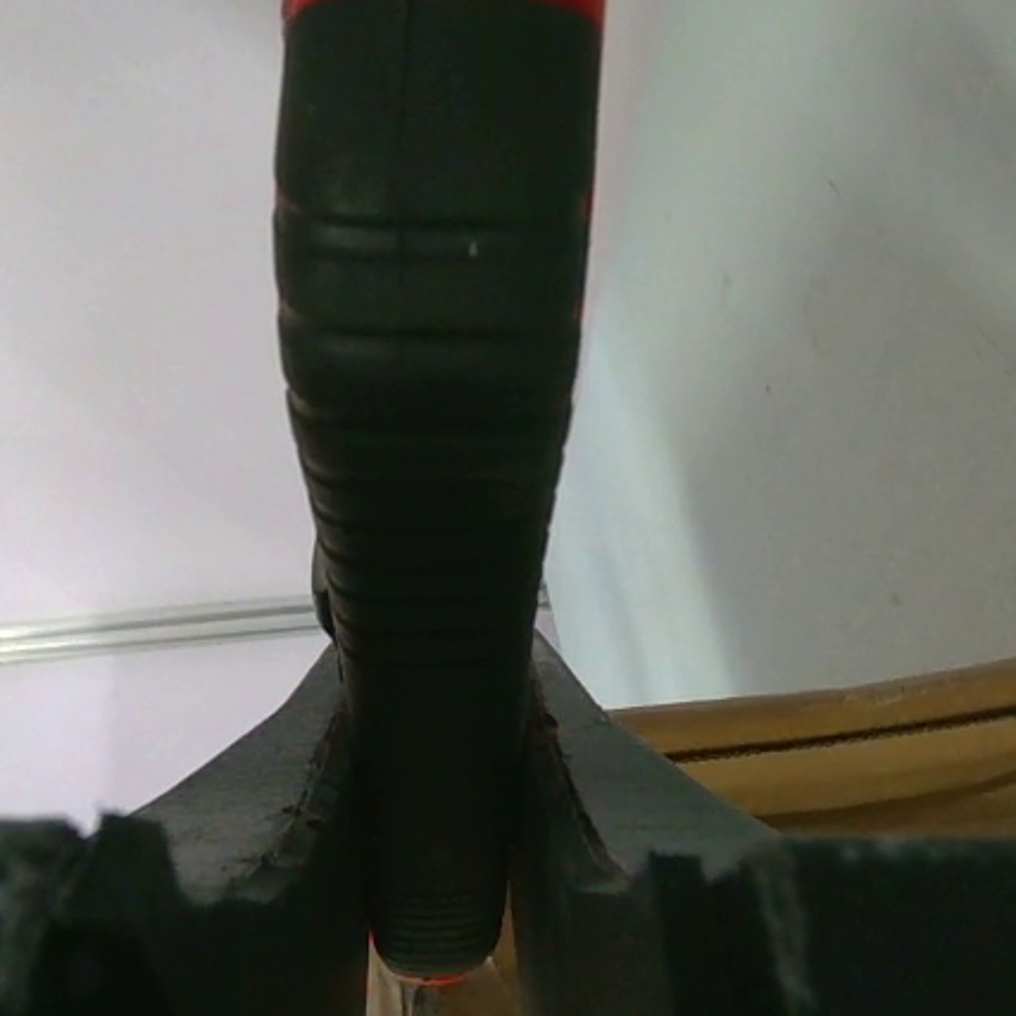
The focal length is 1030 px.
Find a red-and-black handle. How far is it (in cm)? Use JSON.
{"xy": [443, 48], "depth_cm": 6.1}
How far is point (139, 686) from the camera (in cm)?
102.1
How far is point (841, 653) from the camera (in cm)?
43.5
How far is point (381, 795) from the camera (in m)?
0.10
